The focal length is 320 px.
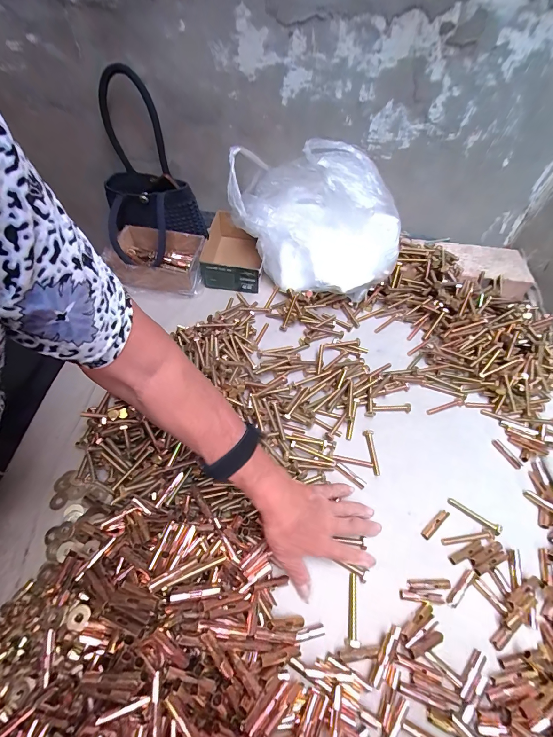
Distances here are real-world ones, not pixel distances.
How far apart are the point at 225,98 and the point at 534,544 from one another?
805 millimetres

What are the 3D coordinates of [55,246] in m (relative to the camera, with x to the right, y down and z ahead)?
(-0.128, -0.071, 0.184)

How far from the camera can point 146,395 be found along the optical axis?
278 mm

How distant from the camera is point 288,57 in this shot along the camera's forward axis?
481mm

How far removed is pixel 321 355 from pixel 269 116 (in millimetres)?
415

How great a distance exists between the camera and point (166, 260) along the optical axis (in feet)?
2.075

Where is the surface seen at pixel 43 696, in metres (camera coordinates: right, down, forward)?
(-0.206, 0.290, 0.281)

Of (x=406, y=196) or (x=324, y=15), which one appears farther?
(x=406, y=196)

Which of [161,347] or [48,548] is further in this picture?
[48,548]

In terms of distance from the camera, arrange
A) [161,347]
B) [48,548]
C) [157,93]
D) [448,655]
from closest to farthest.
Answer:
[161,347], [448,655], [48,548], [157,93]

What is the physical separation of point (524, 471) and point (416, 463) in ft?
0.520

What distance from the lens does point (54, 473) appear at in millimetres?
426

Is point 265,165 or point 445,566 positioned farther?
point 265,165

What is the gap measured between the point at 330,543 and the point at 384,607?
90 mm

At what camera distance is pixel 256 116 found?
0.540 m

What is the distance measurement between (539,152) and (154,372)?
2.844ft

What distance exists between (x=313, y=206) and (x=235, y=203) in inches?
6.79

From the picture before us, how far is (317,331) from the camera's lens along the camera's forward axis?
593mm

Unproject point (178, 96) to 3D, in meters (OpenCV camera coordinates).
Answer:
(-0.165, -0.461, 0.538)

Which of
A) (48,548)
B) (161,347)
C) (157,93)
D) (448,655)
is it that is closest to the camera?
(161,347)

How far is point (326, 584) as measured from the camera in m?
0.375

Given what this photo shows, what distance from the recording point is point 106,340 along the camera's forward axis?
0.229 m

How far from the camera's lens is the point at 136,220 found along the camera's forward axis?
628 millimetres
